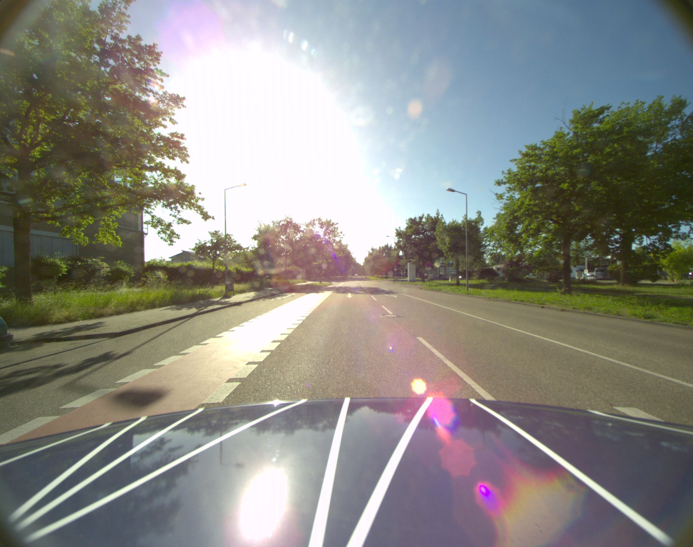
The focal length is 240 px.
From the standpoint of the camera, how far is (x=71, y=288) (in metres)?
16.0

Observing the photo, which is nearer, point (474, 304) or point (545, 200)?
point (545, 200)

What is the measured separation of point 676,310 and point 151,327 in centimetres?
1910

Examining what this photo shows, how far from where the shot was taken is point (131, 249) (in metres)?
22.6

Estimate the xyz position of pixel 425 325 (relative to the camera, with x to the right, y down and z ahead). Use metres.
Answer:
(2.52, 1.61, 7.87)

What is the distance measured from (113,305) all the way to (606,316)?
20034 millimetres

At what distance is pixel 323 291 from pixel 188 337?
1761cm

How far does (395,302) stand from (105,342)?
12.4 meters

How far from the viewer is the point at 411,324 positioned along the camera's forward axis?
8.12m

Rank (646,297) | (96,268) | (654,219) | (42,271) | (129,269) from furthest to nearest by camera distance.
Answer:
(129,269) > (96,268) > (646,297) > (42,271) > (654,219)

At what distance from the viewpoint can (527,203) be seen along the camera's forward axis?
12270 mm

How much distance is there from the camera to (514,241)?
49.0ft

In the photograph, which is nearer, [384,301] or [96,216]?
[96,216]

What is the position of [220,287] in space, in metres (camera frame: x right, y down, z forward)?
(-11.34, 1.00, 21.72)

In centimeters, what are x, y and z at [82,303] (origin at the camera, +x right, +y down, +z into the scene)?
(-1070, 111, 981)

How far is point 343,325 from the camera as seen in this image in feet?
26.6

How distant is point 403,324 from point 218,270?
75.5 ft

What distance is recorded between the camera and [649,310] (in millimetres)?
9383

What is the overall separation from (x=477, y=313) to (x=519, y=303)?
5.08 m

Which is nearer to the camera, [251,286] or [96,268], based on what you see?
[96,268]

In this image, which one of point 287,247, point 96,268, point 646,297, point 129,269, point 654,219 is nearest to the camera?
point 654,219

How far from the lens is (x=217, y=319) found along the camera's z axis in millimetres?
10006

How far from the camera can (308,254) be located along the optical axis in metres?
38.8
